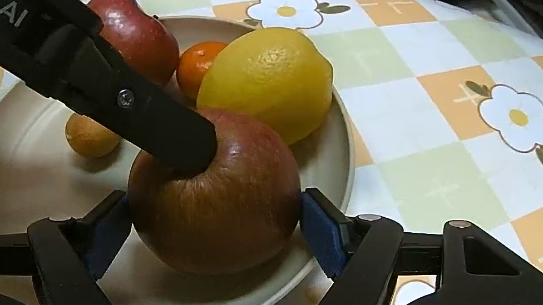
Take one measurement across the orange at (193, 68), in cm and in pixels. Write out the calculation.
Actual span ≈ 3.1 cm
Endpoints: (181, 90), (209, 41)
Span in the image = √((209 − 181)² + (90 − 41)²) = 56 px
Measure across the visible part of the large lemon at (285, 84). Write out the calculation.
Actual span ≈ 5.5 cm
Endpoints: (217, 56), (330, 103)
Span in the image = √((330 − 217)² + (103 − 56)²) = 122 px
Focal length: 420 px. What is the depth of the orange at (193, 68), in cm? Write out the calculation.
Depth = focal length × actual span ÷ span in the image = 420 × 3.1 ÷ 56 = 23.2 cm
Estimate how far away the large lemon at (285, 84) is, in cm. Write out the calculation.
Depth = focal length × actual span ÷ span in the image = 420 × 5.5 ÷ 122 = 18.9 cm
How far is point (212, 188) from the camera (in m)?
0.117
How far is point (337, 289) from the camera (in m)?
0.065
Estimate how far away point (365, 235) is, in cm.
8.7
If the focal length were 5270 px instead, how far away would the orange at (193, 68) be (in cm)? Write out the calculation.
Depth = focal length × actual span ÷ span in the image = 5270 × 3.1 ÷ 56 = 291.7 cm
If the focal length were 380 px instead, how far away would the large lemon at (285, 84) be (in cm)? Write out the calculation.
Depth = focal length × actual span ÷ span in the image = 380 × 5.5 ÷ 122 = 17.1 cm
